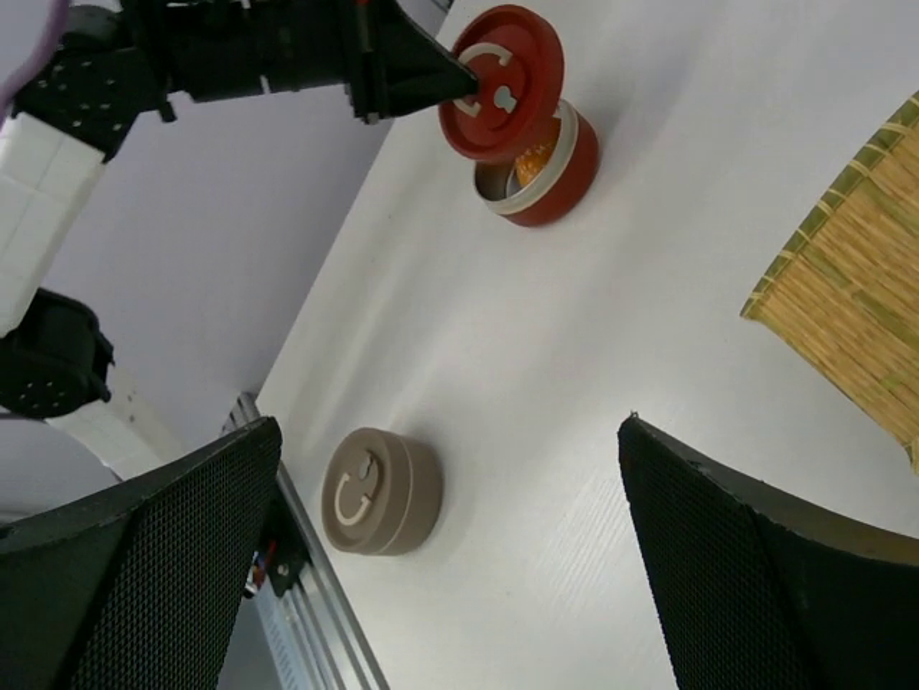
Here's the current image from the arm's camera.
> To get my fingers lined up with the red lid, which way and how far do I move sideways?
4.5 cm to the right.
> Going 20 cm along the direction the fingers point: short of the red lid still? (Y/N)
Y.
